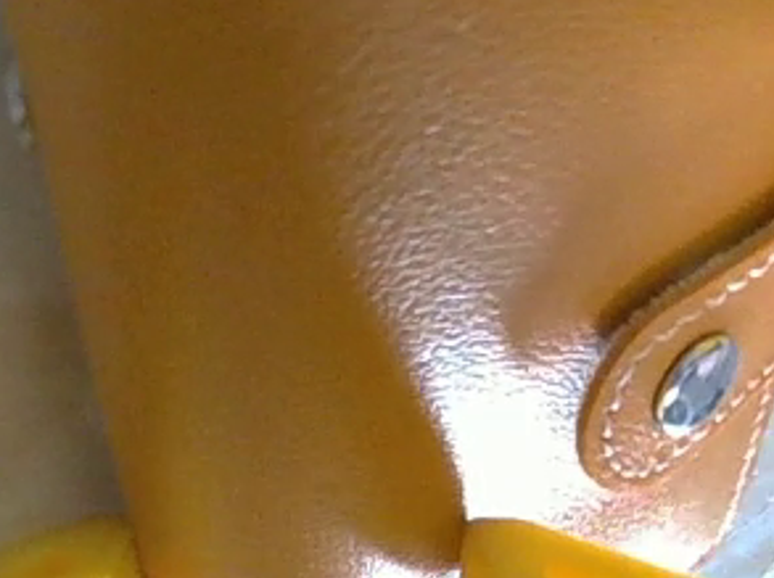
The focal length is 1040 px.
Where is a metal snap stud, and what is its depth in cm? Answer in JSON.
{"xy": [698, 381], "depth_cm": 9.7}
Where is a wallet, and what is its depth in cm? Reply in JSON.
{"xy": [447, 35], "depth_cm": 6.2}
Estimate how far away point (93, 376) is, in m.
0.086
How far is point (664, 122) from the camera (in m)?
0.077
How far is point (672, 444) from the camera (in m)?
0.101
